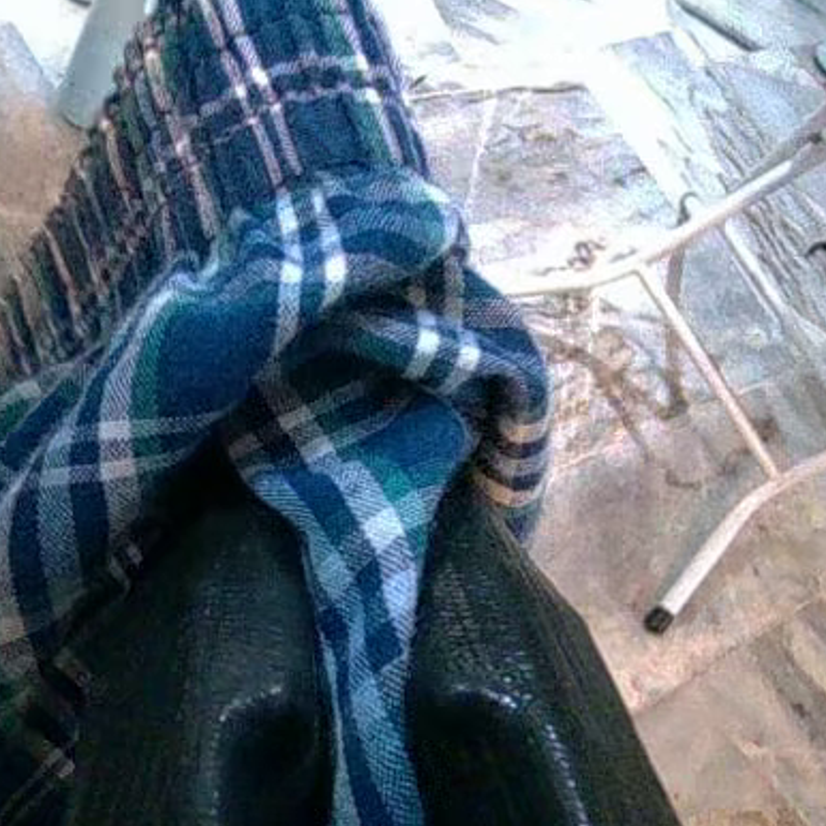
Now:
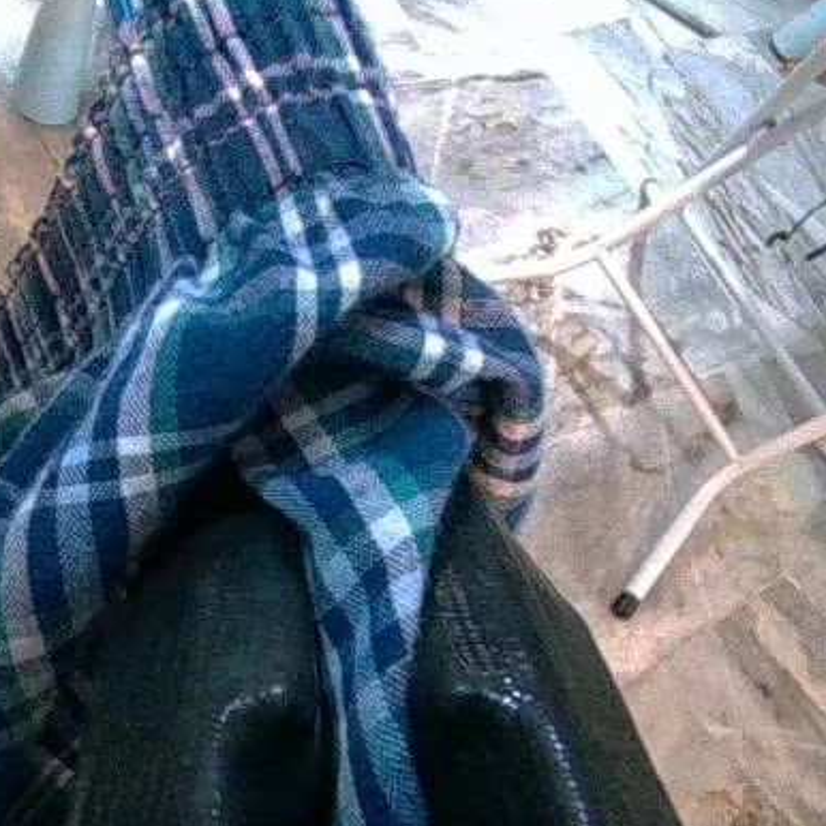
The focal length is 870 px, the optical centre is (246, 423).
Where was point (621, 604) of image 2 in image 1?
[655, 619]
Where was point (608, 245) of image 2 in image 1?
[647, 258]
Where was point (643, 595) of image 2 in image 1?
[676, 611]
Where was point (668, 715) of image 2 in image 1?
[701, 734]
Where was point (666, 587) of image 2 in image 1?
[701, 604]
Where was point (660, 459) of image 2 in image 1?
[696, 474]
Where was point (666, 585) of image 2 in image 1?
[701, 601]
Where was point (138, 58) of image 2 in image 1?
moved
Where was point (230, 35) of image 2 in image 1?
moved
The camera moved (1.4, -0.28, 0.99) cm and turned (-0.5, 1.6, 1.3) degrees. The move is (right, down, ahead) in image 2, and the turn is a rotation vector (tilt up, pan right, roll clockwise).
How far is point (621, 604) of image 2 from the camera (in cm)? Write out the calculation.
Same point in image 1: (655, 619)
Lens distortion: small
Corrected for the turn = (655, 619) rotated by (0.5, -1.6, -1.3) degrees = (629, 600)
Disparity in x = 629 - 621 = 8 px, too small to triangulate
Depth by eye ~ 106.4 cm
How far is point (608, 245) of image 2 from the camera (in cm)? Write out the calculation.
Same point in image 1: (647, 258)
Lens distortion: small
Corrected for the turn = (647, 258) rotated by (0.5, -1.6, -1.3) degrees = (615, 244)
Disparity in x = 615 - 608 = 7 px, too small to triangulate
Depth by eye ~ 111.7 cm
